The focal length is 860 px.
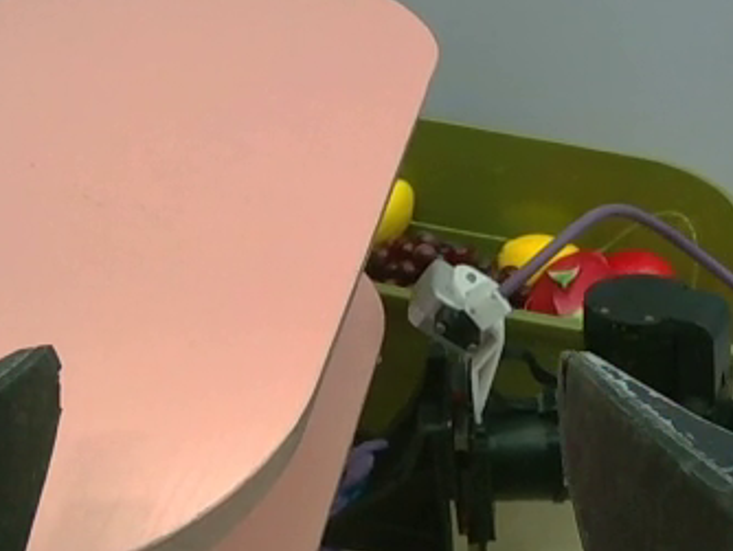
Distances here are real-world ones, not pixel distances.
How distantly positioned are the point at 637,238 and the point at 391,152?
1.866 feet

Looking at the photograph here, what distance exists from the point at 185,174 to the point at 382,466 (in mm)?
293

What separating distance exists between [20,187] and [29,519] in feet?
0.420

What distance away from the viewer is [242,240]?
9.21 inches

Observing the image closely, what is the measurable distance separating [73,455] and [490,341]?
30.2 centimetres

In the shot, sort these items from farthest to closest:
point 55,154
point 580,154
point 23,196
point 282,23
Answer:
1. point 580,154
2. point 282,23
3. point 55,154
4. point 23,196

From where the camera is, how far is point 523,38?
799 mm

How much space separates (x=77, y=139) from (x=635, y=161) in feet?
2.018

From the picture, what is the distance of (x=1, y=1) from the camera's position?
1.125ft

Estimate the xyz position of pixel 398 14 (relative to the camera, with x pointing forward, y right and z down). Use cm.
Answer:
(41.0, 1.5, -12.7)

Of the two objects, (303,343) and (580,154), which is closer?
(303,343)

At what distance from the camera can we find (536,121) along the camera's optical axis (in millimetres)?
860

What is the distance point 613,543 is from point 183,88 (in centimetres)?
23.4

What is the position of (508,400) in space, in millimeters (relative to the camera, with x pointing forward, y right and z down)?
(482, 79, 69)

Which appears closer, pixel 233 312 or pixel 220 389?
pixel 220 389

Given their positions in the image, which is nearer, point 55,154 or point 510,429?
point 55,154

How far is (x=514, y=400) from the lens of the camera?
18.95 inches

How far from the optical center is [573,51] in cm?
82.4

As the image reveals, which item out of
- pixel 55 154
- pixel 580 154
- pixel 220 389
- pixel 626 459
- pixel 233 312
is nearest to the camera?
pixel 626 459

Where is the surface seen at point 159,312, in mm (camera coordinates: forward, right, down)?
(205, -50, 9)

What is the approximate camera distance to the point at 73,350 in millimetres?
190

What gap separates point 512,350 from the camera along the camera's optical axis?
0.564 meters

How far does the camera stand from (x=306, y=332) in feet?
0.685
